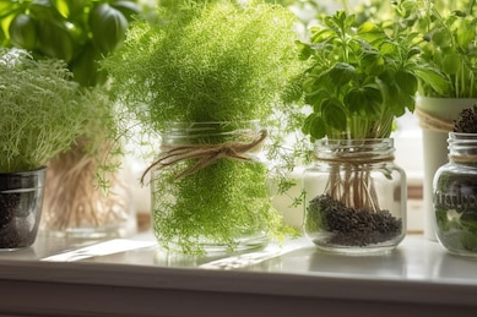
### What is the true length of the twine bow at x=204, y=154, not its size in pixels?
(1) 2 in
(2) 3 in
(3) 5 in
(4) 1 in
3

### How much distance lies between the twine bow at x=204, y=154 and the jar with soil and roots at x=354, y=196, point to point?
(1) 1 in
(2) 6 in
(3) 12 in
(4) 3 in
2

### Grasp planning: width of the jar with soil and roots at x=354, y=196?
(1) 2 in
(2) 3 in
2

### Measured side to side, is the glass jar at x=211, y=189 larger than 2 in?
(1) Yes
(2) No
1

